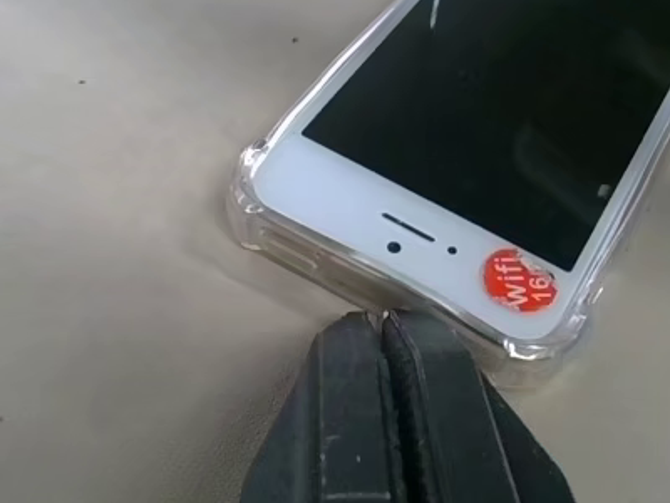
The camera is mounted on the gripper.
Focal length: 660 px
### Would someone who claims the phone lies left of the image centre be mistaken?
yes

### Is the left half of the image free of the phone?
yes

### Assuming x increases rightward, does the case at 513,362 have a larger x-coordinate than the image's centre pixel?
yes

